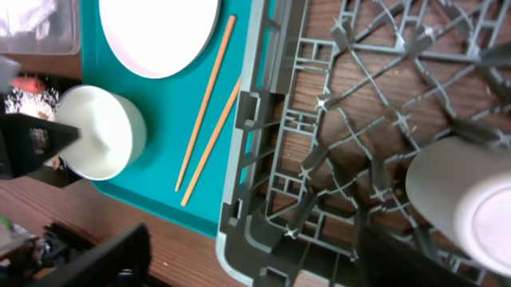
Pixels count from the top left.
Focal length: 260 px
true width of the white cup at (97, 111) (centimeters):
12.2
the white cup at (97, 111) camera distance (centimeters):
35.9
